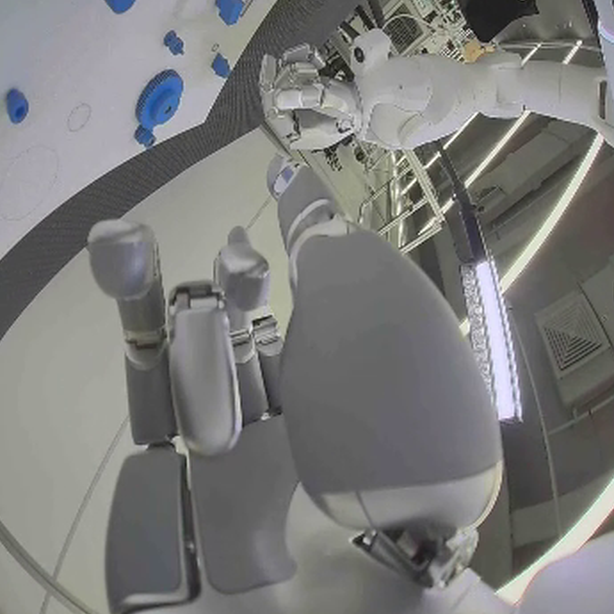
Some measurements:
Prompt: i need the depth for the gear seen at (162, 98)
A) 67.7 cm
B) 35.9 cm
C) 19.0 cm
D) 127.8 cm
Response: C) 19.0 cm

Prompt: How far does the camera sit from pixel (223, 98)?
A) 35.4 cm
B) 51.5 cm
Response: A) 35.4 cm

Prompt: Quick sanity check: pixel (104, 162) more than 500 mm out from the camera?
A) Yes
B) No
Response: B) No

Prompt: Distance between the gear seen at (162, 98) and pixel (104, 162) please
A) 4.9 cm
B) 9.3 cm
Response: B) 9.3 cm

